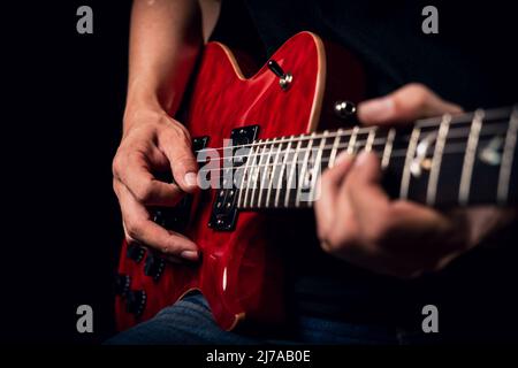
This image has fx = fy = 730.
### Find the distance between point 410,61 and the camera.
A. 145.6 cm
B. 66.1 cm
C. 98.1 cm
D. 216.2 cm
B

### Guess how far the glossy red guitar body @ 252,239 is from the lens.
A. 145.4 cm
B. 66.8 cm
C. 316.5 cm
B

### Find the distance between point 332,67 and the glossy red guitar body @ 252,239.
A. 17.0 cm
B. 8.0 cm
A

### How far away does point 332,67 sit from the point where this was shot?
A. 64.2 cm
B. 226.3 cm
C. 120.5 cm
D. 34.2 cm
A

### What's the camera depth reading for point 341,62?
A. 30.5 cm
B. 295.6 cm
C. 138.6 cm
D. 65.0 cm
D

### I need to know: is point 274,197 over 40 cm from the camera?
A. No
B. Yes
B

